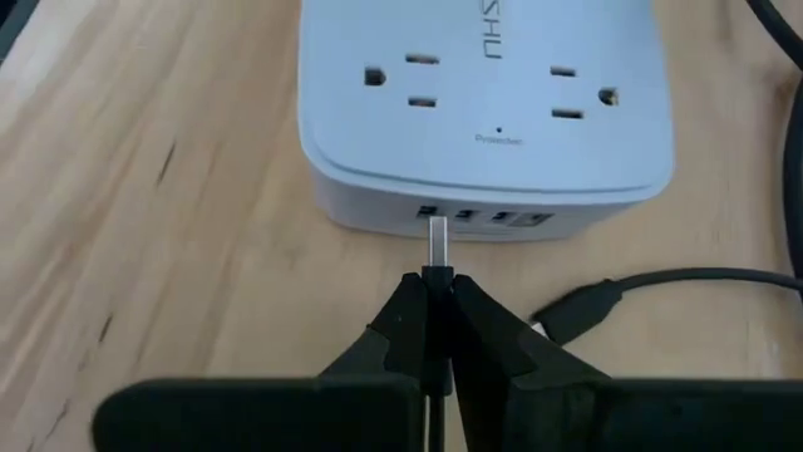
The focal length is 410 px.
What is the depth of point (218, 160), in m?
0.133
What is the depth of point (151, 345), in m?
0.115
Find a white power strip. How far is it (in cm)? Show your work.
Location: (483, 106)
Edge pixels: (297, 120), (671, 120)
Span in pixels = 671 - 297 = 374 px
Actual span ≈ 8.9 cm
Depth = focal length · actual span / span in pixels = 410 · 8.9 / 374 = 9.8 cm
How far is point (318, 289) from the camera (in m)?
0.125
